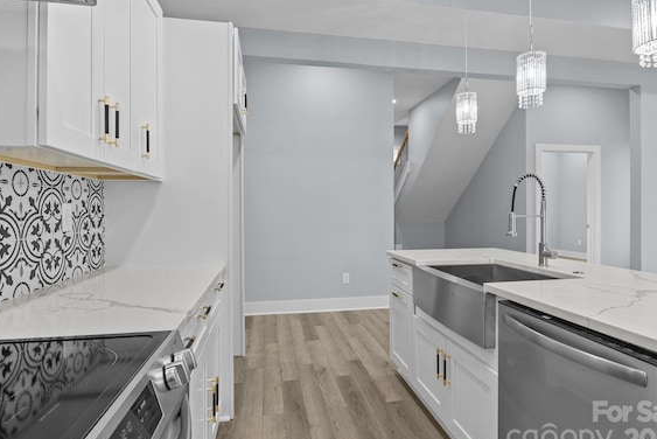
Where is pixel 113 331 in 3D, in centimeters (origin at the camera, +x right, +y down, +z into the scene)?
(-57, 30, 106)

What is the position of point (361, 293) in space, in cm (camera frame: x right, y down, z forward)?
(41, 93, 493)

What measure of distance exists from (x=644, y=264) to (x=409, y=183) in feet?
12.0

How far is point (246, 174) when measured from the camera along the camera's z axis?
4659 millimetres

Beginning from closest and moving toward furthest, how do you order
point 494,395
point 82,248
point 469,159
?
1. point 494,395
2. point 82,248
3. point 469,159

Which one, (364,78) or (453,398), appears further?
(364,78)

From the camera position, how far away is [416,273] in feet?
7.85

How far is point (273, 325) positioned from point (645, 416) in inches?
143

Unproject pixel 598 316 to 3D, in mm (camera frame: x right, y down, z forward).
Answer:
(754, 272, 1076)

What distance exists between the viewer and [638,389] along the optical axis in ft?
3.02

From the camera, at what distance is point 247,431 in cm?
218

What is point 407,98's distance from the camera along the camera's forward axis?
276 inches

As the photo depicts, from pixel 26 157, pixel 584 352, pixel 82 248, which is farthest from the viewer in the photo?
pixel 82 248

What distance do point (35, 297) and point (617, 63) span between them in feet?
17.8

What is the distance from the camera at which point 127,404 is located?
0.72 m

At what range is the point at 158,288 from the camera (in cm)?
157

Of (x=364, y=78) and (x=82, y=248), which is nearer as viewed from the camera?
(x=82, y=248)

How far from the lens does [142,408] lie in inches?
30.0

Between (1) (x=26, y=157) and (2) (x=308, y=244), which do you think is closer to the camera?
(1) (x=26, y=157)

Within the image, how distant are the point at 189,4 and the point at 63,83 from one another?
7.43 ft

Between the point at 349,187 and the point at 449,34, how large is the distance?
6.81 feet

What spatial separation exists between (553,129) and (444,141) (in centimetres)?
157

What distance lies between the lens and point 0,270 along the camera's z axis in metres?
1.35
